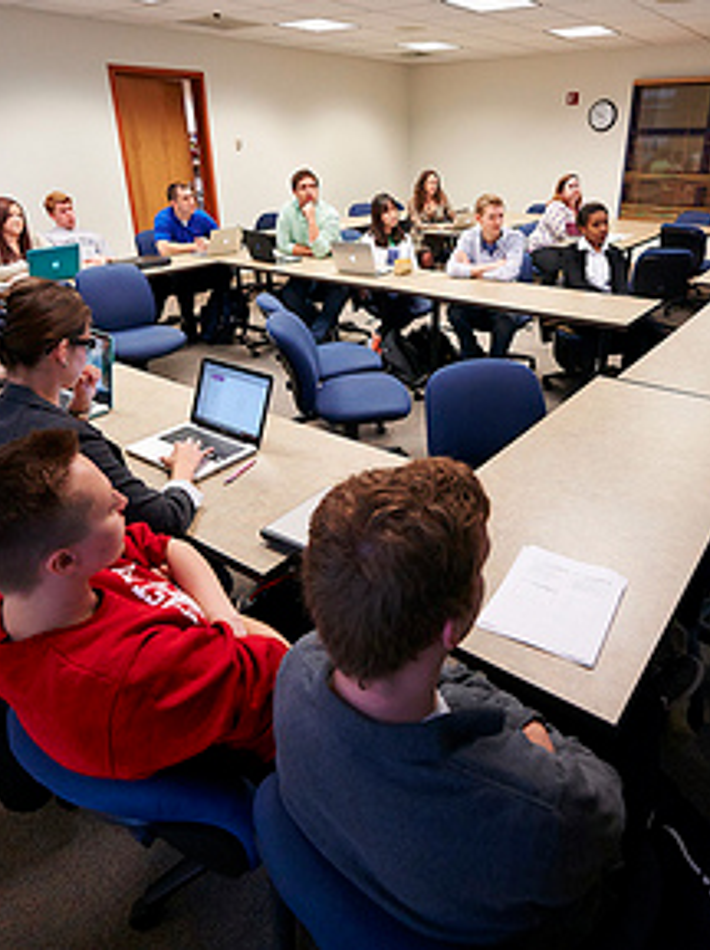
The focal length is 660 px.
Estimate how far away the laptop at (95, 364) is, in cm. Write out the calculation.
Edges: (109, 335), (78, 413)
True size ~ 30.9 cm
Apparent size = sqrt((109 - 78)**2 + (413 - 335)**2) = 84 px
Depth = focal length * true size / apparent size = 660 * 30.9 / 84 = 242.8 cm
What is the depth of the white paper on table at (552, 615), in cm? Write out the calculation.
Edges: (493, 593), (608, 635)
True size ~ 25.1 cm
Apparent size = sqrt((608 - 493)**2 + (635 - 593)**2) = 122 px
Depth = focal length * true size / apparent size = 660 * 25.1 / 122 = 135.8 cm
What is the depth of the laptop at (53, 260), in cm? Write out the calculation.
Edges: (27, 265), (81, 261)
True size ~ 34.4 cm
Apparent size = sqrt((81 - 27)**2 + (265 - 261)**2) = 54 px
Depth = focal length * true size / apparent size = 660 * 34.4 / 54 = 420.4 cm
